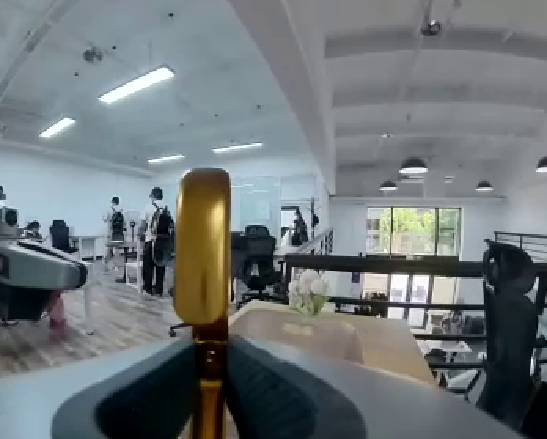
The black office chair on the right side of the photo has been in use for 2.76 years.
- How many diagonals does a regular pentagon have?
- A regular pentagon has five diagonals.
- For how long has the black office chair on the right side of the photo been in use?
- The black office chair on the right has been in use for 2.76 years.
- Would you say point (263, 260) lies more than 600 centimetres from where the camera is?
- No.
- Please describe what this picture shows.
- The picture shows a bright, white-walled office on an upper level with desks, black chairs, several figures wearing caps, and a railing facing a large window, while a shiny gold-coloured object stands upright between dark gripper fingers in the foreground.
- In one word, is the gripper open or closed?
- Closed
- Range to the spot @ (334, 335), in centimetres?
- ~52 centimetres.
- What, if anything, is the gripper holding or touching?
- The gripper is holding an upright, shiny gold-coloured object with a rounded, elongated top.
